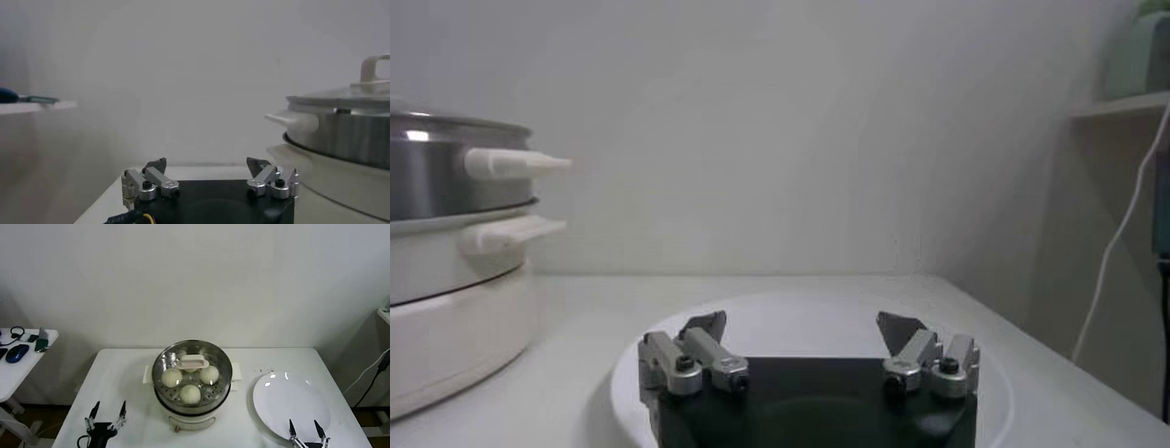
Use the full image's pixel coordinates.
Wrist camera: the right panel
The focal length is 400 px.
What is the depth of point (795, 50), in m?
0.627
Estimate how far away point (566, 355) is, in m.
0.397
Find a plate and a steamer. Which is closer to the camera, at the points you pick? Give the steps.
Plate: at (805, 329), depth ≈ 44.6 cm
Steamer: at (456, 268), depth ≈ 31.5 cm
Comparison: 31.5 < 44.6
Closer: steamer
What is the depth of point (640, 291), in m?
0.592
